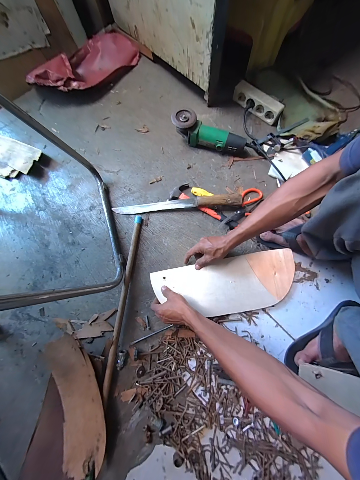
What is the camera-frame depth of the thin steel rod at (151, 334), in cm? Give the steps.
Edges: (130, 344), (173, 325)
Real size across the line of sight ≈ 14.1 cm
Size in pixels = sqrt((173 - 130)^2 + (344 - 325)^2) = 47 px
Focal length ≈ 170 px
Distance from the camera = focal length * real size / size in pixels = 170 * 14.1 / 47 = 51.0 cm
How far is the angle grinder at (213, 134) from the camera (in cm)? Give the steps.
Edges: (171, 116), (242, 154)
Real size across the line of sight ≈ 28.8 cm
Size in pixels = sqrt((242 - 171)^2 + (154 - 116)^2) = 81 px
Distance from the camera = focal length * real size / size in pixels = 170 * 28.8 / 81 = 60.4 cm
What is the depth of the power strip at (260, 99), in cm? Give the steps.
Edges: (234, 87), (279, 116)
Real size across the line of sight ≈ 20.2 cm
Size in pixels = sqrt((279 - 234)^2 + (116 - 87)^2) = 54 px
Distance from the camera = focal length * real size / size in pixels = 170 * 20.2 / 54 = 63.6 cm
